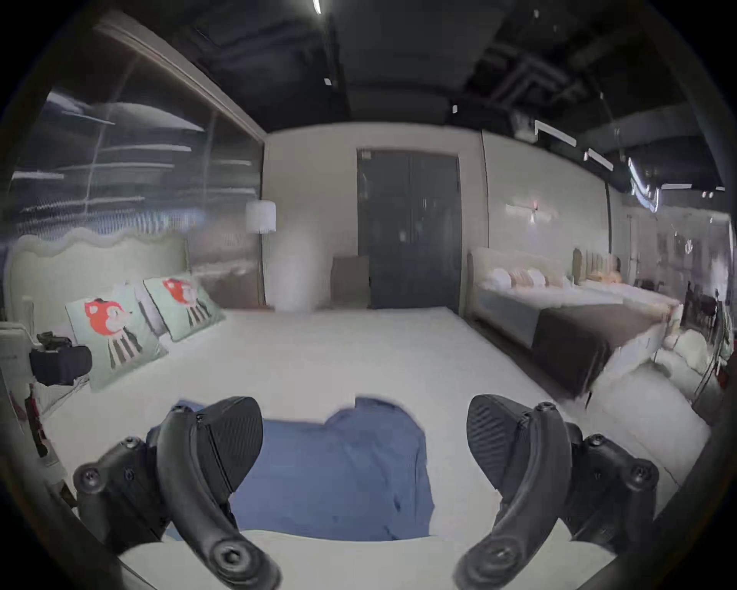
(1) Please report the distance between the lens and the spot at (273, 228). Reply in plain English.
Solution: The estimated depth of the spot at (273, 228) from the camera is 217.7 centimeters.
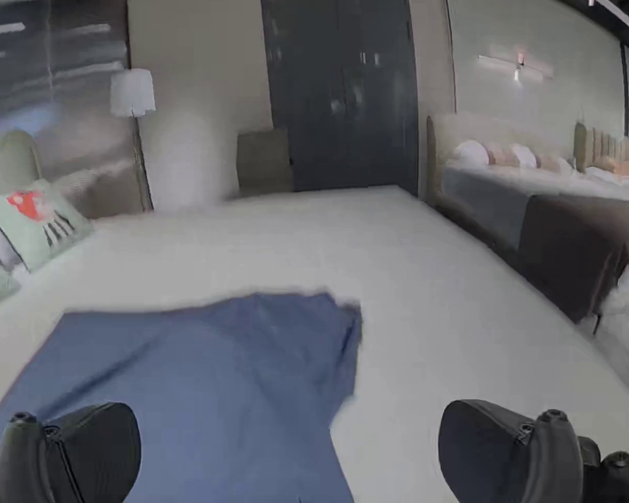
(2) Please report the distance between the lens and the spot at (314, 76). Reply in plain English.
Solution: The estimated depth of the spot at (314, 76) from the camera is 247.9 centimeters.
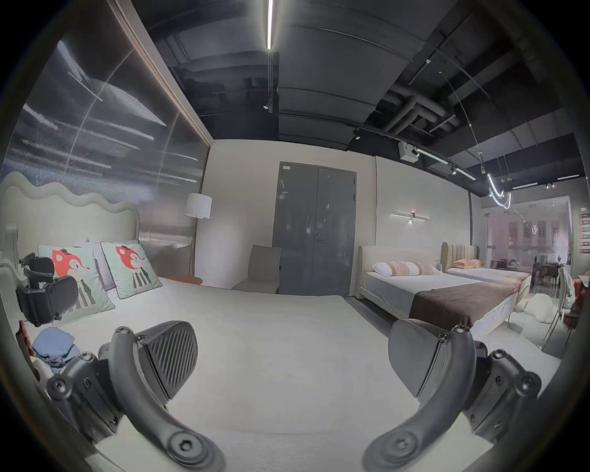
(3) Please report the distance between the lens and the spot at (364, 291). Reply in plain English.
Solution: The estimated depth of the spot at (364, 291) from the camera is 264.8 centimeters.
